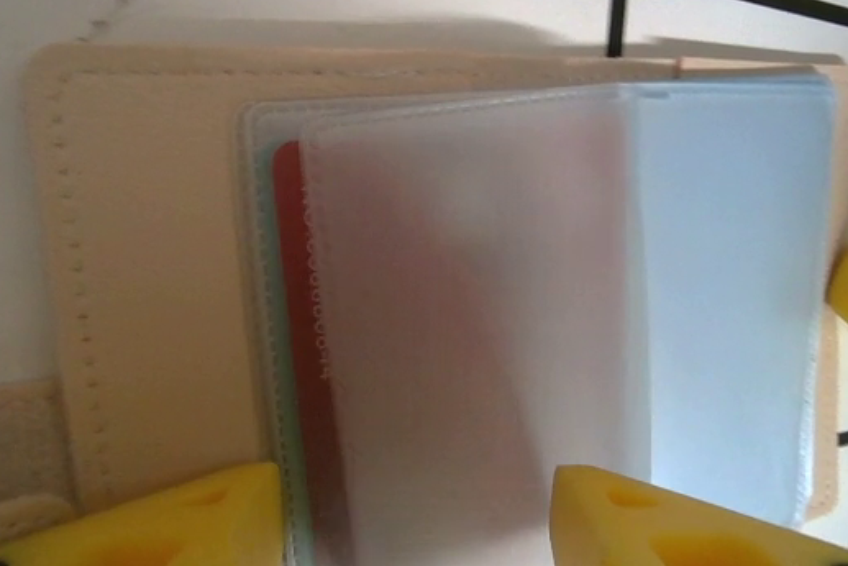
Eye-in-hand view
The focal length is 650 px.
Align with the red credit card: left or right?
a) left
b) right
a
